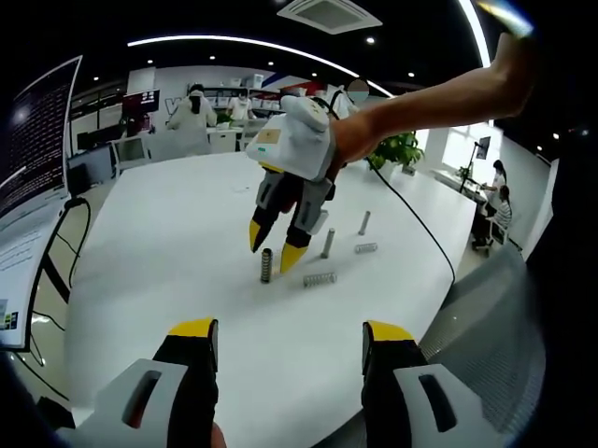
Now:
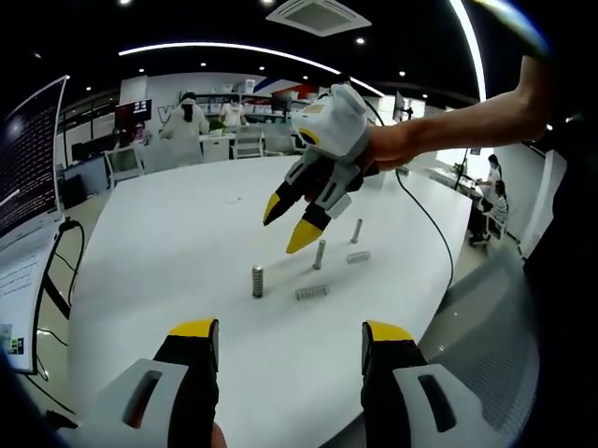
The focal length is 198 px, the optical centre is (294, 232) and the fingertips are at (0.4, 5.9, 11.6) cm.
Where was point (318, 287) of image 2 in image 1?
[326, 274]
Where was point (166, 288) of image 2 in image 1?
[169, 273]
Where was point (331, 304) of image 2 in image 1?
[338, 292]
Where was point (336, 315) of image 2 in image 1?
[341, 305]
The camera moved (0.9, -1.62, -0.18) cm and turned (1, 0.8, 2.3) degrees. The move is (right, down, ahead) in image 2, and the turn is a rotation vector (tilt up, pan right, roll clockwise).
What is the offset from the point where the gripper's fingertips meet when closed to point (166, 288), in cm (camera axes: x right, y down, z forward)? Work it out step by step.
Match in image 1: (169, 273)
Lens distortion: too large to triangulate
Depth by eye ≈ 27.0 cm
Right of the camera ≈ -21.1 cm
Down from the camera ≈ 9.3 cm
From the fingertips = (right, down, depth) − fingertips = (-21.1, 9.3, 27.0) − (0.4, 5.9, 11.6) = (-21.5, 3.4, 15.4) cm
Between the fingers? no
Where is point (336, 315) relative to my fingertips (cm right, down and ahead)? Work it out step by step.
Match in image 1: (341, 305)
Lens distortion: small
With the camera's turn undone = (341, 305) rotated by (-1, -0.8, -2.3) degrees = (341, 307)
Shift in y = 307 − 315 = -8 px, too small to triangulate
Depth by eye ≈ 27.1 cm
Right of the camera ≈ 6.4 cm
Down from the camera ≈ 12.4 cm
From the fingertips = (right, down, depth) − fingertips = (6.4, 12.4, 27.1) − (0.4, 5.9, 11.6) = (6.0, 6.5, 15.5) cm
Between the fingers? no
